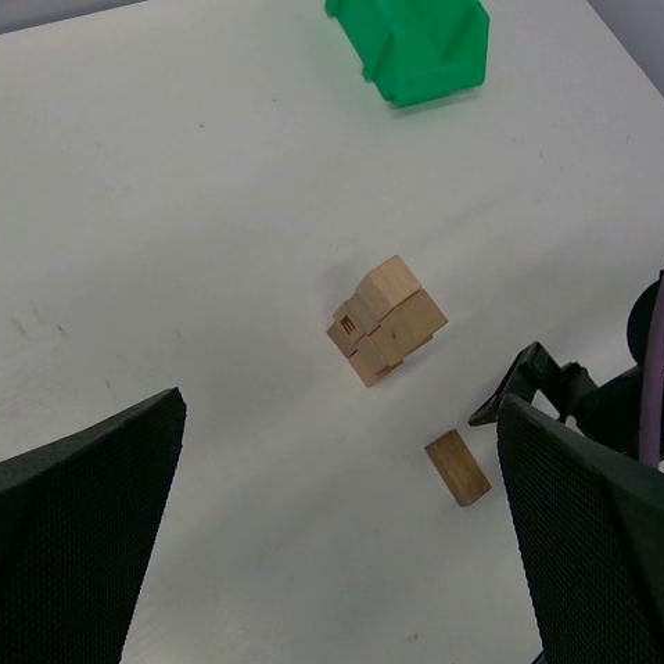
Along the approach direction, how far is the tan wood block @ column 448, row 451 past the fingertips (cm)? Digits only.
13.9
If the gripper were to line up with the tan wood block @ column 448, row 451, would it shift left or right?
right
